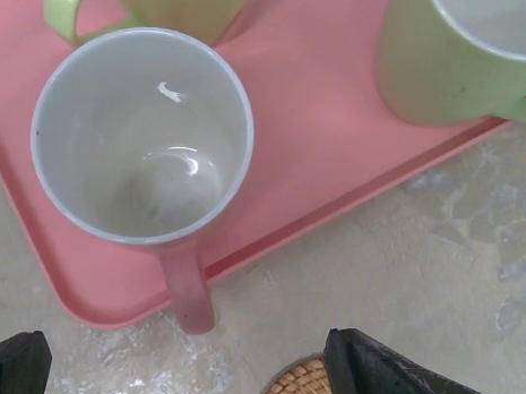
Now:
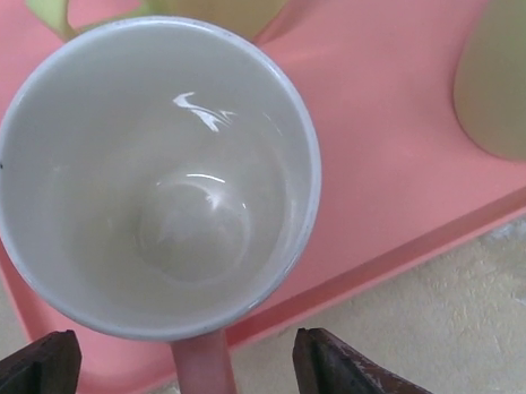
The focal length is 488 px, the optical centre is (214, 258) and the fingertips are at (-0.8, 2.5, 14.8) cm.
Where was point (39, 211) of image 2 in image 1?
[64, 167]
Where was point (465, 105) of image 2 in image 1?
[384, 85]
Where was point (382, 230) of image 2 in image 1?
[326, 184]
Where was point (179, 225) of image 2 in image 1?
[166, 189]
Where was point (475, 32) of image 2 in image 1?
[383, 27]
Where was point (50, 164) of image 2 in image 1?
[67, 142]
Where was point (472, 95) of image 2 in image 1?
[386, 76]
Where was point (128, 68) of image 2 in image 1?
[121, 66]
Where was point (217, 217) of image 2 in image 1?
[195, 180]
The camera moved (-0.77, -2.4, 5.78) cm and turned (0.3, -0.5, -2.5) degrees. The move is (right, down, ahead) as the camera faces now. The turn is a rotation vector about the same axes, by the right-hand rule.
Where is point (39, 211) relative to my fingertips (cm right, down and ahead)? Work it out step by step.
Match in image 1: (64, 167)
Lens distortion: small
Without the rotation = (64, 167) rotated by (-0.3, 0.5, 2.5) degrees = (73, 164)
Disparity in y = 164 - 211 = -47 px
Pixels from centre = 164 - 258 = -94 px
Depth = (focal length * move down - pixels from centre * move ahead) / disparity = (488 * (-2.4) - (-94) * 5.78) / (-47) = (-1171.2 - (-543.32)) / (-47) = -627.88 / (-47) = 13.4 cm
Right of the camera = (x - centre x) * depth / focal length = (39 - 214) * 13.4 / 488 = -4.8 cm
Down from the camera = (y - centre y) * depth / focal length = (211 - 258) * 13.4 / 488 = -1.3 cm
Offset = (right, down, depth) - fingertips = (-4.8, -1.3, 13.4) - (-0.8, 2.5, 14.8) = (-4.0, -3.8, -1.4) cm
Between the fingers? no
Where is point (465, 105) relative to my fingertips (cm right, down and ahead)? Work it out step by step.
Match in image 1: (384, 85)
Lens distortion: small
Without the rotation = (384, 85) rotated by (-0.3, 0.5, 2.5) degrees = (396, 95)
Disparity in x = 396 - 465 = -69 px
Pixels from centre = 396 - 214 = 182 px
Depth = (focal length * move right - pixels from centre * move ahead) / disparity = (488 * (-0.77) - 182 * 5.78) / (-69) = (-375.76 - 1051.96) / (-69) = -1427.72 / (-69) = 20.7 cm
Right of the camera ~ 10.8 cm
Down from the camera ~ -6.5 cm
Offset = (right, down, depth) - fingertips = (10.8, -6.5, 20.7) - (-0.8, 2.5, 14.8) = (11.6, -9.0, 5.9) cm
Between the fingers? no
